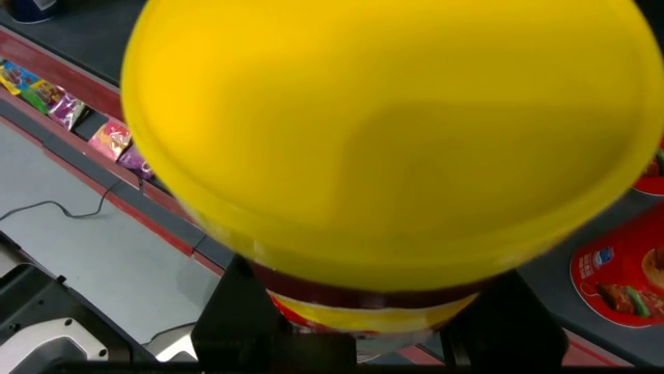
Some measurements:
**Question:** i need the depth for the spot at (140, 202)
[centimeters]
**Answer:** 125.8 cm

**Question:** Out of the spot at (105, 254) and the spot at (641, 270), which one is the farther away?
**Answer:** the spot at (105, 254)

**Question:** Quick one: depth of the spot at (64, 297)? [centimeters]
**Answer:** 41.5 cm

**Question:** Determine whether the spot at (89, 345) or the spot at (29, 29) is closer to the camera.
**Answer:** the spot at (89, 345)

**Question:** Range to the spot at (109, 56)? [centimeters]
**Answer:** 41.3 cm

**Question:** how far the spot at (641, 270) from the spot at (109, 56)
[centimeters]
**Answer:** 54.2 cm

